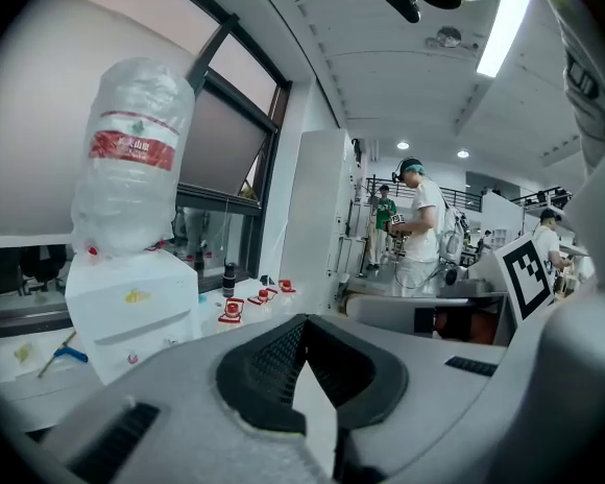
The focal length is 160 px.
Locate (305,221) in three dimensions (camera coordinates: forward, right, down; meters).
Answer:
(1.281, 0.021, -0.167)

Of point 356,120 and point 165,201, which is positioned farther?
point 356,120

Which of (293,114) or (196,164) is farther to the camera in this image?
(293,114)

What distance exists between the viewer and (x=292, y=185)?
1.324m

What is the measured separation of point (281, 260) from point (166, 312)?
1123mm

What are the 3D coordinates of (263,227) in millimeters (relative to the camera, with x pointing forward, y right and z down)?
(1459, -370, -133)

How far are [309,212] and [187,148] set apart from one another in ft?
3.280

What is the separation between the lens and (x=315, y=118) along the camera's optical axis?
146.9 cm

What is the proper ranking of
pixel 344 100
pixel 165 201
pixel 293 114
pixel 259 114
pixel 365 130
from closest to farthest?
pixel 165 201 → pixel 259 114 → pixel 293 114 → pixel 344 100 → pixel 365 130

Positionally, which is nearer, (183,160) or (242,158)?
(183,160)

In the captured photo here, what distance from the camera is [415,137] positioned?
6.063 ft

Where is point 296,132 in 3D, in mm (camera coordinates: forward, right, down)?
(1299, -56, -1025)

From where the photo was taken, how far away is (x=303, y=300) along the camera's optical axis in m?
1.303

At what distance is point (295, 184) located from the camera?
4.302 ft

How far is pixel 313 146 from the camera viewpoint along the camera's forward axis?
1.229m

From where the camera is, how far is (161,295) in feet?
0.876

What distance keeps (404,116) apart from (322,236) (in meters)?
2.421

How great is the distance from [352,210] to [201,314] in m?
1.838

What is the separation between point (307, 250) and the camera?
1.281m

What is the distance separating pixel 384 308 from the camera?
10.1 centimetres

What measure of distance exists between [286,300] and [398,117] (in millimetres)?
2981

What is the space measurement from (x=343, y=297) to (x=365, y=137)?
250.9cm

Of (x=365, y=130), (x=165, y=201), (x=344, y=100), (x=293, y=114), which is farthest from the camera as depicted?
(x=365, y=130)
